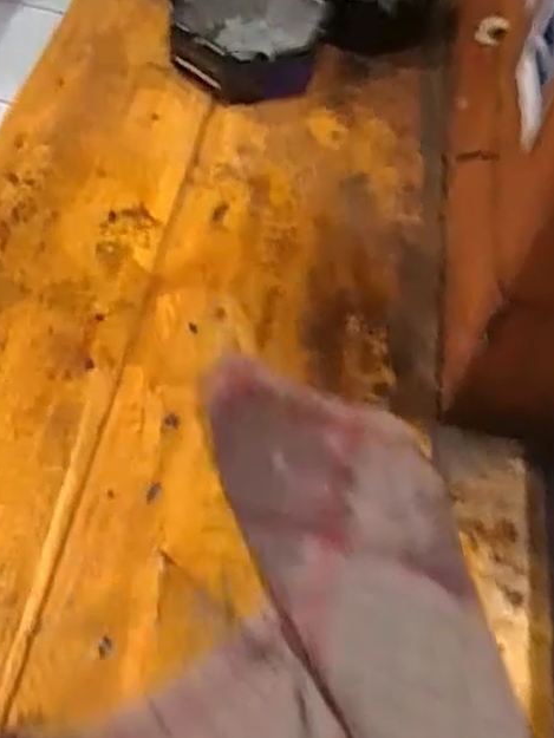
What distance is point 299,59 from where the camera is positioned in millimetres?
583

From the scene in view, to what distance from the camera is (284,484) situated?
0.433 meters

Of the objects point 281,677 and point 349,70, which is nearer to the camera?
point 281,677

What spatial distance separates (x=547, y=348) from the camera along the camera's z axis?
1.320 ft

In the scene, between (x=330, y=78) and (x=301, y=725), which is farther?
(x=330, y=78)

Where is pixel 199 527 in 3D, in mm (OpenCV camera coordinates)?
(-38, 76, 421)

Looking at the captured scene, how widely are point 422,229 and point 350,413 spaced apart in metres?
0.158

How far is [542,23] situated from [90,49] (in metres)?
0.385

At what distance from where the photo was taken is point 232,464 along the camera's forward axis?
17.14 inches

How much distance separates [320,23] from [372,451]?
0.366 m

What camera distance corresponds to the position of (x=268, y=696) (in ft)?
1.198

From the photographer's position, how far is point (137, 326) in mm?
483

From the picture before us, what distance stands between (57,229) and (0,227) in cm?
3.5

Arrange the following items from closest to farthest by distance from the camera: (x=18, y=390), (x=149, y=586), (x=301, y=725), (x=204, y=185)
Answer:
(x=301, y=725)
(x=149, y=586)
(x=18, y=390)
(x=204, y=185)

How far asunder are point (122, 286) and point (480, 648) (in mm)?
272

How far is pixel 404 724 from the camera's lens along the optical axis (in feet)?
1.168

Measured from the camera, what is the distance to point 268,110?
60.5 centimetres

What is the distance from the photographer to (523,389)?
1.397ft

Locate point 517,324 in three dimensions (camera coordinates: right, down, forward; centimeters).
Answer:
(11.2, -2.2, 39.8)

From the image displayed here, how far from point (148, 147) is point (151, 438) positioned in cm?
23.2

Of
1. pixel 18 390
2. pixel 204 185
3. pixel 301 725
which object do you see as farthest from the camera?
pixel 204 185

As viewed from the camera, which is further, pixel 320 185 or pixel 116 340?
pixel 320 185

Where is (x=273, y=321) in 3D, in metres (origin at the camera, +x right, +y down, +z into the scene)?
(-0.002, -0.029, 0.496)
